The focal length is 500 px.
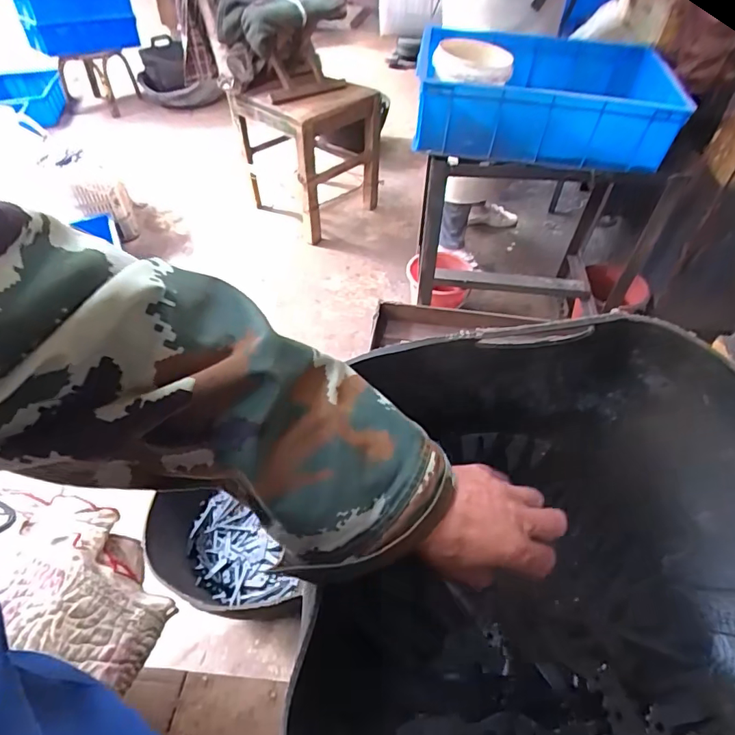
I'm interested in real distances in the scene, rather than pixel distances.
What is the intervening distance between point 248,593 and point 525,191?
202.7cm

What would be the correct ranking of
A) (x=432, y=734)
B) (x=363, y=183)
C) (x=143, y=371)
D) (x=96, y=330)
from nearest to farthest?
(x=96, y=330)
(x=143, y=371)
(x=432, y=734)
(x=363, y=183)

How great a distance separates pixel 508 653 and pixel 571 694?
51 mm

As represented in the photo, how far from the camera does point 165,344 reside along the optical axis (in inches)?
9.60

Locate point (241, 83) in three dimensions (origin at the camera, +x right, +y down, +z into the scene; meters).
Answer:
(-0.484, -1.095, 1.912)

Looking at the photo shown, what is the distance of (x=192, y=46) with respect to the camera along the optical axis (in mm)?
1912

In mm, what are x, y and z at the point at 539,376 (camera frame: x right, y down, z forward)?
(160, 8, 462)

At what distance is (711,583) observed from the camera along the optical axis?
0.436 m

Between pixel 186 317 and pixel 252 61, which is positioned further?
pixel 252 61

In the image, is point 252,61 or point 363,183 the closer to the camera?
point 252,61

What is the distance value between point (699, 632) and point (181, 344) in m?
0.484

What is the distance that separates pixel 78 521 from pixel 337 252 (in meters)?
1.720

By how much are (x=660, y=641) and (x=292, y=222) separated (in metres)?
2.104

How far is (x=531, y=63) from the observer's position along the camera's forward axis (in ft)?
3.609

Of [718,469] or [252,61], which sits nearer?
[718,469]

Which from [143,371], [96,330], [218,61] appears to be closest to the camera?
[96,330]

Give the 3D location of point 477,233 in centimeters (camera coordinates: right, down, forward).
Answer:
(44.8, -54.9, 202.5)

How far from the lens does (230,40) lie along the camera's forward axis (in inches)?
72.10

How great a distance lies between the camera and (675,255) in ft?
4.629

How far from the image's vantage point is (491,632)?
41.0 centimetres

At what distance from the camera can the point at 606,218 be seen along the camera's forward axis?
1.745m

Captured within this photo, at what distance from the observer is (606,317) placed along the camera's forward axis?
348 mm

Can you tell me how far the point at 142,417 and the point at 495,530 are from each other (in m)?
0.250
